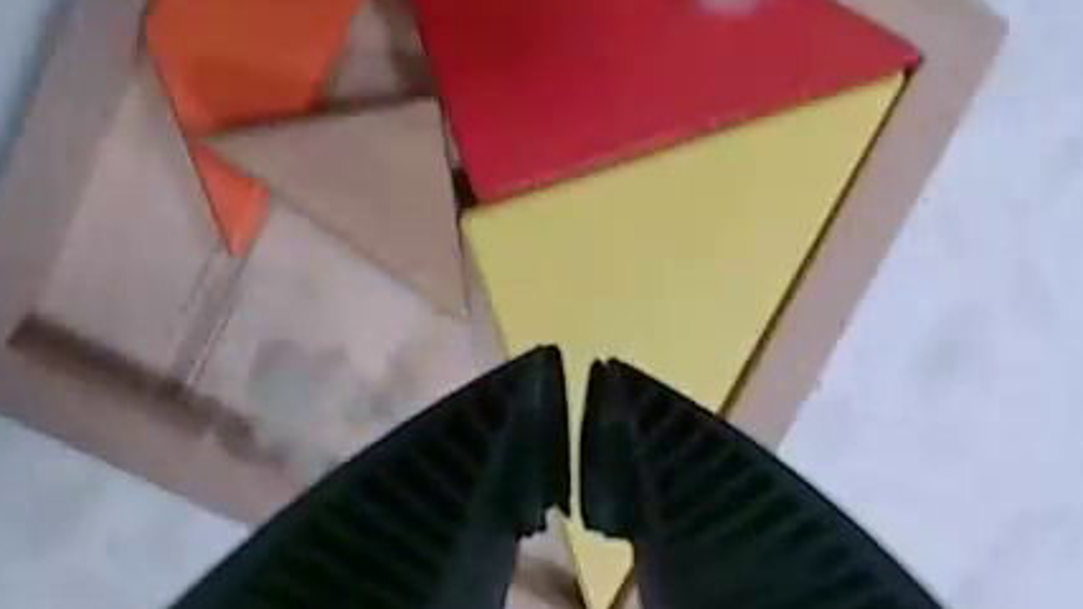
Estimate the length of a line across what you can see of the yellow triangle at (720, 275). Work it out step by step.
Real span: about 3.4 cm
Endpoints: (679, 144), (747, 357)
Apparent span = sqrt((747 - 679)^2 + (357 - 144)^2) = 224 px
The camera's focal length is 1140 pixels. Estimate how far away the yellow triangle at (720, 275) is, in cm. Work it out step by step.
Depth = focal length * real span / apparent span = 1140 * 3.4 / 224 = 17.3 cm
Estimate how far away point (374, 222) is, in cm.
16.4
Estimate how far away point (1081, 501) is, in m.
0.189
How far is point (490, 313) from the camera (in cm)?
17.0
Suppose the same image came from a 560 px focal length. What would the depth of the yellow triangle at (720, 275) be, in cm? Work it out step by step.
Depth = focal length * real span / apparent span = 560 * 3.4 / 224 = 8.5 cm
